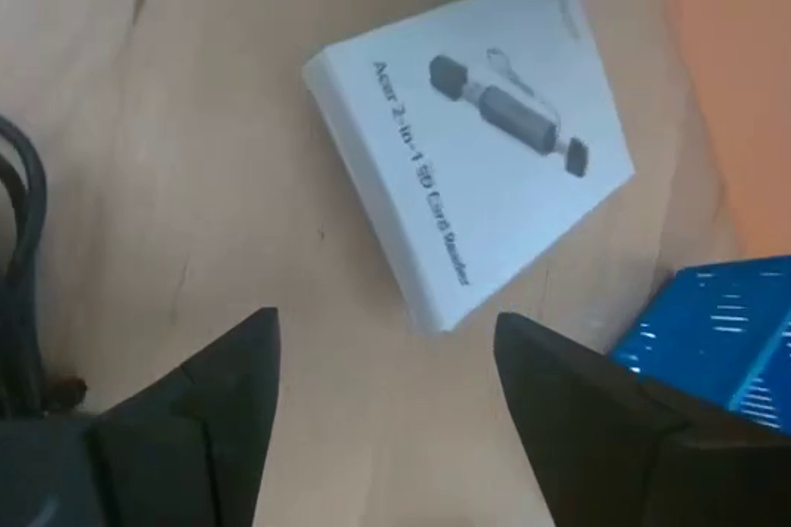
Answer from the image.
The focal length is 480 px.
(1) From the tips of the fingers, how far is it to the box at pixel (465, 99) in millimeters?
Solution: Approx. 77 mm
